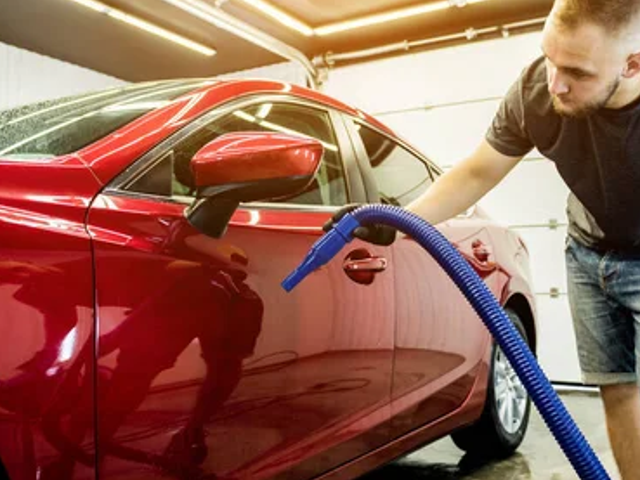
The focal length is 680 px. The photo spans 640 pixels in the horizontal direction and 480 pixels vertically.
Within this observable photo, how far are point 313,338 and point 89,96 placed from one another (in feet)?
3.03

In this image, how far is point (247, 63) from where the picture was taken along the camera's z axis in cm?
797

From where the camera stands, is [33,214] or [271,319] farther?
[271,319]

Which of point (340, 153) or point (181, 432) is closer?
point (181, 432)

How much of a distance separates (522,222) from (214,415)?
5.14 metres

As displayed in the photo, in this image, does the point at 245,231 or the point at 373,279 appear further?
the point at 373,279

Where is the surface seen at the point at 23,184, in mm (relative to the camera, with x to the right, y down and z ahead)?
(-555, -104, 1291)

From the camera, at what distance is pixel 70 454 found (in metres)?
1.19

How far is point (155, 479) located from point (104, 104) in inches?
36.9

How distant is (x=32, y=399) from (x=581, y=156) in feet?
4.32

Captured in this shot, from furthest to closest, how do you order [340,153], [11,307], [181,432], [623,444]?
1. [340,153]
2. [623,444]
3. [181,432]
4. [11,307]

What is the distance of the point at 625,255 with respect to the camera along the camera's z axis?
1711 mm

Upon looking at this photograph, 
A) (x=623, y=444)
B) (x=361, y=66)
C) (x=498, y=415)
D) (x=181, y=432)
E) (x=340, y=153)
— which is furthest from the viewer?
(x=361, y=66)

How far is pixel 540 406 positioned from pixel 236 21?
5704 millimetres

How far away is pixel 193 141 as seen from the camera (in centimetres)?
163

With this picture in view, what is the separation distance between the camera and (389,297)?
203 centimetres

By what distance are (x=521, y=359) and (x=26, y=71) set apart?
745cm

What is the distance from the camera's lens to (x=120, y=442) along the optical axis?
4.15 feet

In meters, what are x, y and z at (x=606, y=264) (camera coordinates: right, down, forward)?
(0.75, 0.06, 1.75)

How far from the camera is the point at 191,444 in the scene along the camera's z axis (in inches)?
54.4

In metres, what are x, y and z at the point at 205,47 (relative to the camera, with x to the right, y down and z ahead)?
(-1.24, -2.09, 7.39)

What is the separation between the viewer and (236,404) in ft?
4.85

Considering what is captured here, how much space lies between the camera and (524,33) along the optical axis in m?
6.27
